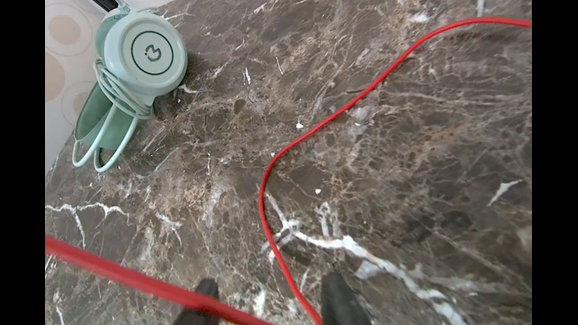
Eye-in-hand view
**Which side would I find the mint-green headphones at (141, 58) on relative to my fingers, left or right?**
Left

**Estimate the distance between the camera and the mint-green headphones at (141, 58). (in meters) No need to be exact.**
0.37 m

